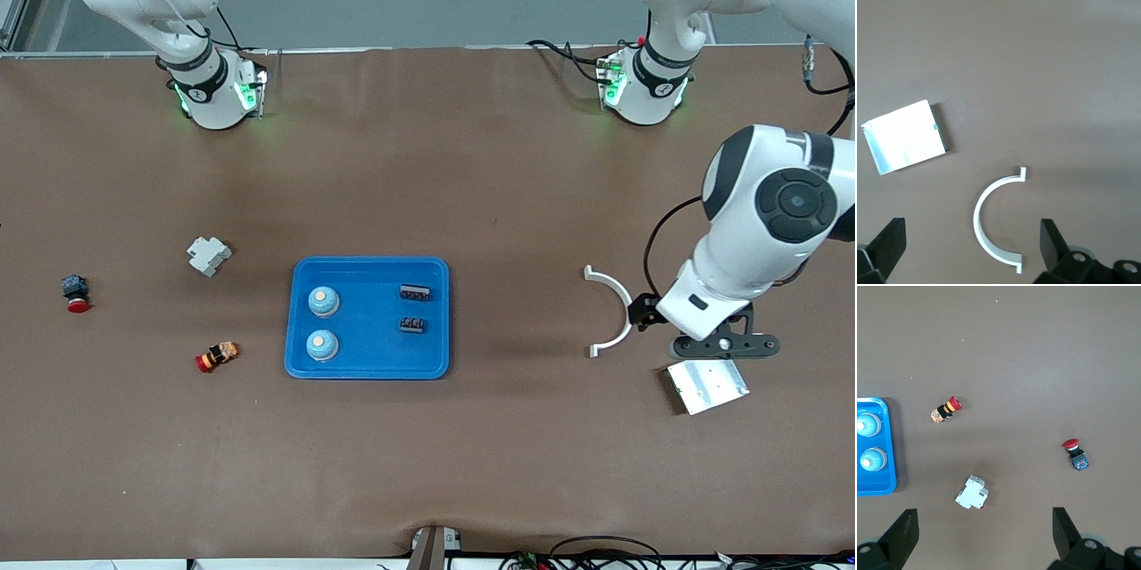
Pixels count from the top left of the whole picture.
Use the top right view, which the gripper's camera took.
Q: How far from the camera would you say the silver plate at (905, 138) is?
[A] 714 millimeters
[B] 404 millimeters
A: B
Q: Is the silver plate at (905, 138) right of the gripper or left of it?
[A] right
[B] left
A: B
